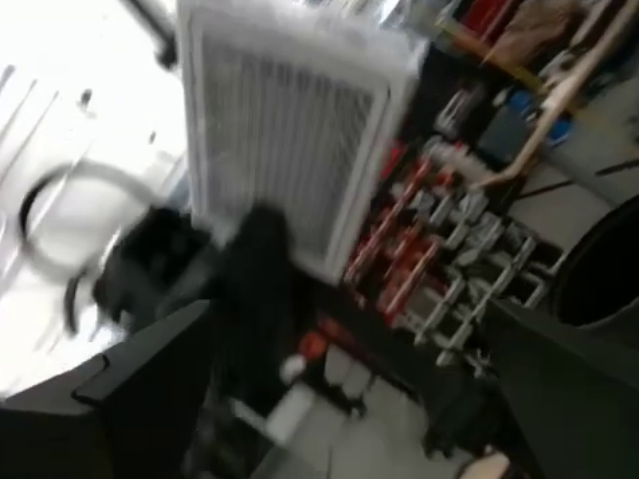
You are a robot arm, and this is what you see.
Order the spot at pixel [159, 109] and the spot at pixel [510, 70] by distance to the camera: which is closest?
the spot at pixel [510, 70]
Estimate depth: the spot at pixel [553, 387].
0.08m
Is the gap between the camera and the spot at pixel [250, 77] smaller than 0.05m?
no
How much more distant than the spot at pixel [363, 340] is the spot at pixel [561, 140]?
2.94m
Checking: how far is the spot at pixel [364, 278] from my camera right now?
2.23m
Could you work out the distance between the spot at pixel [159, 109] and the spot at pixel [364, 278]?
2.38m
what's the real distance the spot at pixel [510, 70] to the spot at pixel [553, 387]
3.22m
